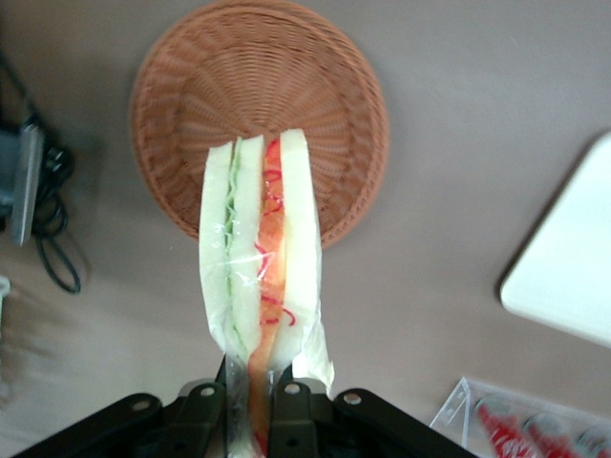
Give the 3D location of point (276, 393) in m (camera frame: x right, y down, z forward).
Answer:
(-0.010, 0.049, 0.112)

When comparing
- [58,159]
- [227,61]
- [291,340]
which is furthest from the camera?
[58,159]

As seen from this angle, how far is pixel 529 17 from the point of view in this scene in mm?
399

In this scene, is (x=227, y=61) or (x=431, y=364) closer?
(x=227, y=61)

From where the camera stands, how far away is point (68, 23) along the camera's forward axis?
428 mm

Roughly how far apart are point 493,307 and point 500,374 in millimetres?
133

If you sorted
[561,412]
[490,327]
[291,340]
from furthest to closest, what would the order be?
1. [561,412]
2. [490,327]
3. [291,340]

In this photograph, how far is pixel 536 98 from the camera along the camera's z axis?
0.430 m

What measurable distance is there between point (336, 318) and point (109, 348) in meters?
0.387

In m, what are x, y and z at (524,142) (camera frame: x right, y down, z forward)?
(0.265, -0.112, 0.450)

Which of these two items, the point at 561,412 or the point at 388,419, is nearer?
the point at 388,419

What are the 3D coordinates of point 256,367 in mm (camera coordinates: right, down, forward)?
(-18, 46, 126)

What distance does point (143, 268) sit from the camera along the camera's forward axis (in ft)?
1.818

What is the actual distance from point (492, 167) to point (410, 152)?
0.106 meters

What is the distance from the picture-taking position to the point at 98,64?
1.455 ft

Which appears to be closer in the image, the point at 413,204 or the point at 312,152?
the point at 312,152

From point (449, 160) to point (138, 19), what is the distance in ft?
1.327

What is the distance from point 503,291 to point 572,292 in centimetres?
9.9

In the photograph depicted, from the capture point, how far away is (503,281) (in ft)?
1.729

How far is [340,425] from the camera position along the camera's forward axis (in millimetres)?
102

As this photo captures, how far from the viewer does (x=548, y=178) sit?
0.466m

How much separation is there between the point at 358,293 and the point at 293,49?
1.108 feet

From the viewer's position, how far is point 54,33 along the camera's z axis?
0.434m
